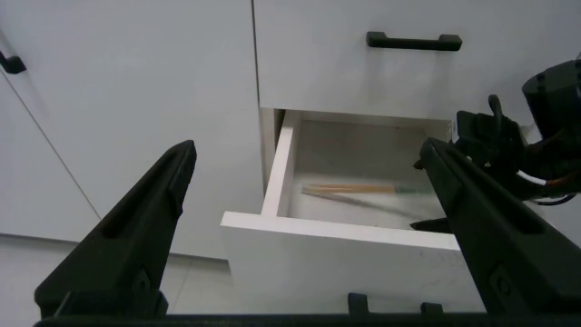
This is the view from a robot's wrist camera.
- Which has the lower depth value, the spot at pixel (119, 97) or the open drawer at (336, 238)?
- The open drawer at (336, 238) is closest.
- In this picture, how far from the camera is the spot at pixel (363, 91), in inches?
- It's roughly 15.3 in from the lens.
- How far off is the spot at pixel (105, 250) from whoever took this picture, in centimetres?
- Roughly 7.4 cm.
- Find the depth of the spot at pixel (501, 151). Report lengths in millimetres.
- It's about 306 mm away.
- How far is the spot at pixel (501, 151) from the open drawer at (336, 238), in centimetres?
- Looks like 19.8 cm.
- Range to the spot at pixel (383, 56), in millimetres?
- Somewhere near 357 mm.
